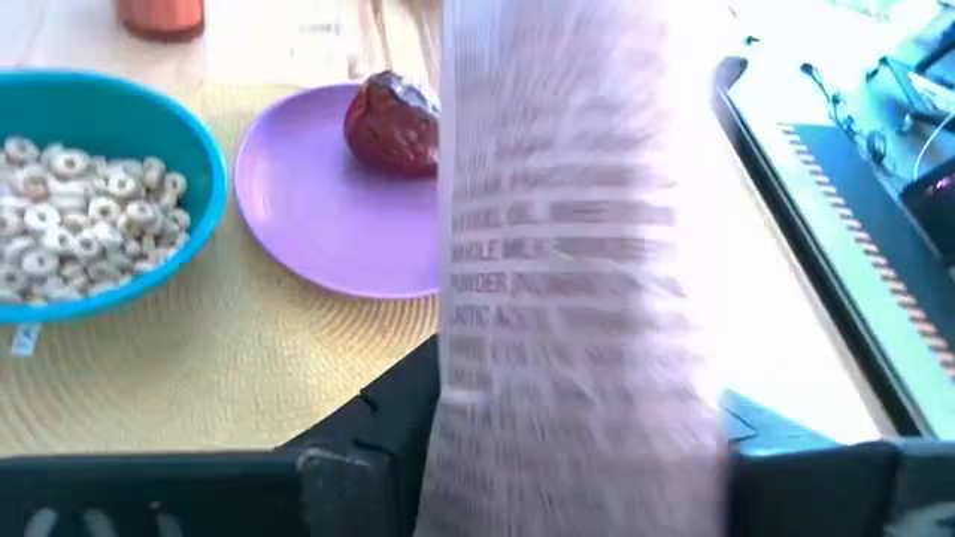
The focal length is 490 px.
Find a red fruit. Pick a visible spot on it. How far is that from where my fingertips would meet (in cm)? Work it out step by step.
Where the fingertips would meet: pixel (534, 354), depth ≈ 10.9 cm
Red fruit: pixel (394, 123), depth ≈ 34.2 cm
Ahead = object depth − fingertip depth = 34.2 − 10.9 = 23.3 cm
Right of the fingertips ≈ -7.6 cm
Down from the fingertips ≈ -12.3 cm
Distance = √(ahead² + right² + down²) = √(23.3² + (-7.6)² + (-12.3)²) = 27.4 cm
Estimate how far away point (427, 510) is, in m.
0.072
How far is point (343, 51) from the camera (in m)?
0.454
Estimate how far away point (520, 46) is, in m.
0.072
